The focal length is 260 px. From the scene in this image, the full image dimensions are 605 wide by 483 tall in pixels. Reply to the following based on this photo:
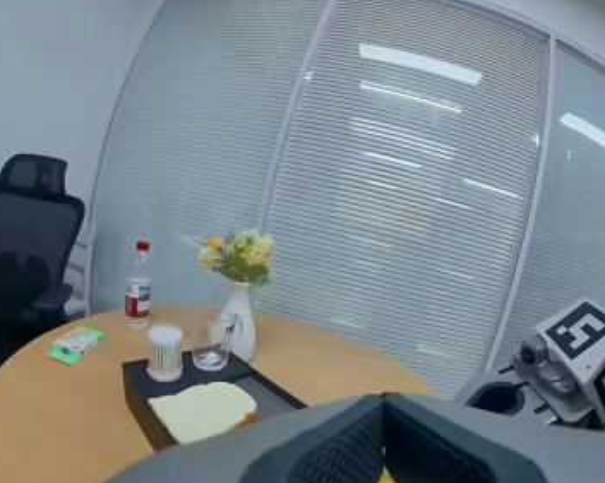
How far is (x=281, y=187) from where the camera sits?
42.86 inches

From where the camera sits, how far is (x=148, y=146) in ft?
4.21

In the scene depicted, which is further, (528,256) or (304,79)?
(304,79)

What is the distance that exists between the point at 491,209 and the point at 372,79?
74.7cm

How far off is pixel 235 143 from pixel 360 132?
546 mm

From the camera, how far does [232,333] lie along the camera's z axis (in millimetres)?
459

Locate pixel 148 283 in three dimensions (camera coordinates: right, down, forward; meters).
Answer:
(-0.423, 0.106, 0.689)

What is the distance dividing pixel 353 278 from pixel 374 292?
10.0 cm

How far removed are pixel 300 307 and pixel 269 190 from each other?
0.50 meters

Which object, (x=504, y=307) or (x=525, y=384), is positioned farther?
(x=504, y=307)

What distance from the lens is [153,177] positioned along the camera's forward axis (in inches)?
50.05

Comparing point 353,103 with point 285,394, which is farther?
point 353,103

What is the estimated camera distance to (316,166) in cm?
104.9

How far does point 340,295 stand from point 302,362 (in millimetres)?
399

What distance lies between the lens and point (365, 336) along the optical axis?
99.4 centimetres

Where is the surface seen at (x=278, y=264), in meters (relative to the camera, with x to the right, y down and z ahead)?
(-0.101, 0.095, 1.093)

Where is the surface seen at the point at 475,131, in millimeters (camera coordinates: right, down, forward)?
(686, -482, 870)

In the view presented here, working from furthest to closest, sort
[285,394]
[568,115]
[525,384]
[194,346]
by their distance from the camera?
[568,115]
[194,346]
[285,394]
[525,384]

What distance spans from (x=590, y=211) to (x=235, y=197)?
1.62 metres

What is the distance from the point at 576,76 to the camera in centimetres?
70.7

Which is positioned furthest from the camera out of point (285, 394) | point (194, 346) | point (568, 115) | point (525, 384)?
point (568, 115)

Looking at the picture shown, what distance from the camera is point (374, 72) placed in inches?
38.78

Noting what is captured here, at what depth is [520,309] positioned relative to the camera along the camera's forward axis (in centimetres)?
81.1
